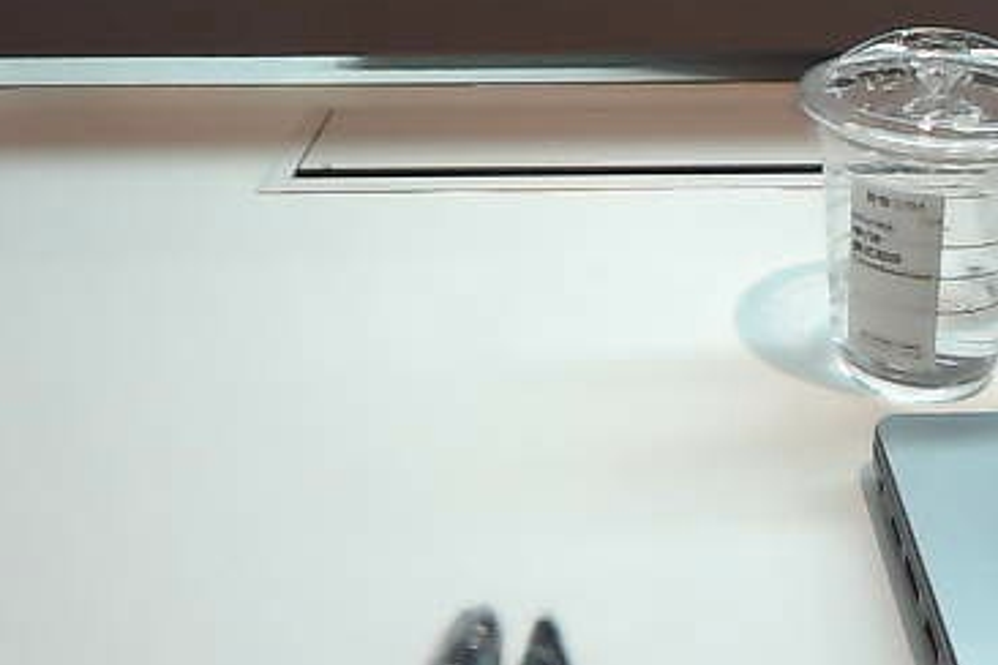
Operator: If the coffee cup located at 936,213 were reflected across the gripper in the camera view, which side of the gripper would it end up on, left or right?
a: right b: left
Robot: b
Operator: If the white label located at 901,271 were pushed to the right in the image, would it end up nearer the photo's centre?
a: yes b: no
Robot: b
